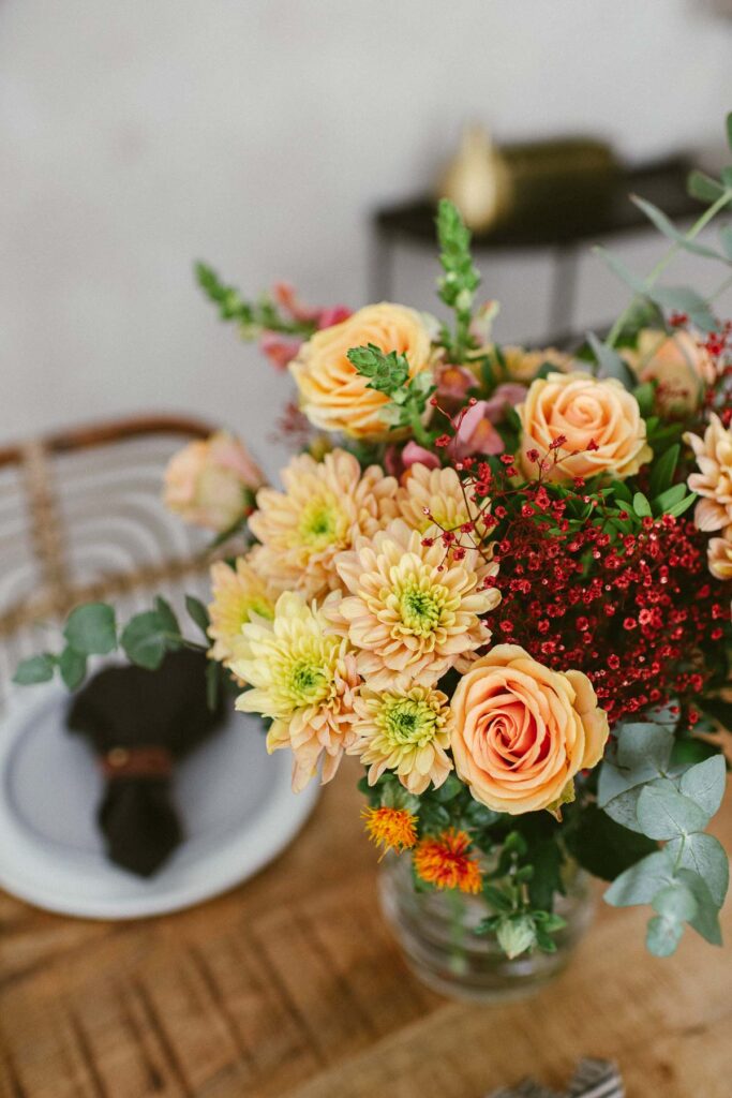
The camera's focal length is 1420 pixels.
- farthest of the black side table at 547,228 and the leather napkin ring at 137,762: black side table
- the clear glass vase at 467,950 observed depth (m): 0.930
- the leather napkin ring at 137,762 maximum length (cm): 5.2
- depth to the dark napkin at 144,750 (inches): 41.5
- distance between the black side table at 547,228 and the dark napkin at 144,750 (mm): 1164
